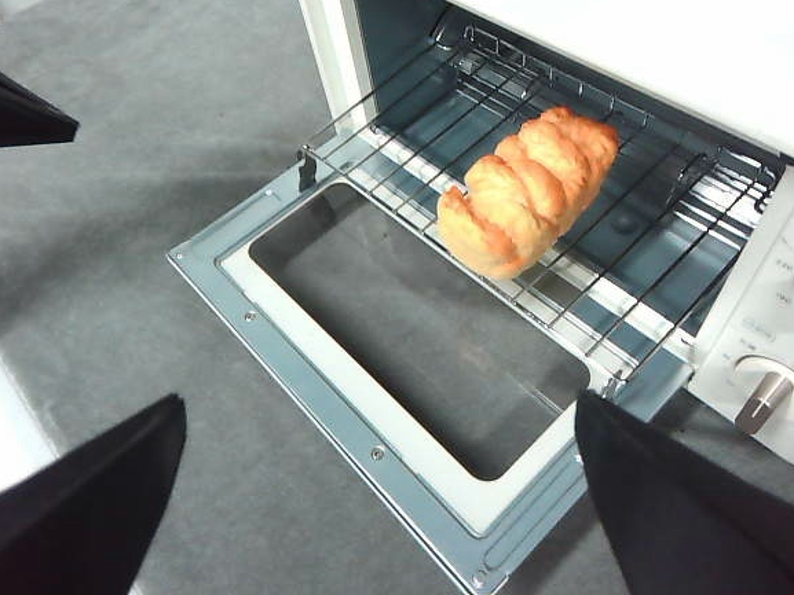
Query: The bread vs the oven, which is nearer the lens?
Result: bread
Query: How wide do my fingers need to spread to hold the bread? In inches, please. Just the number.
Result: 2.3
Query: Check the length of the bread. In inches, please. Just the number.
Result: 4.3
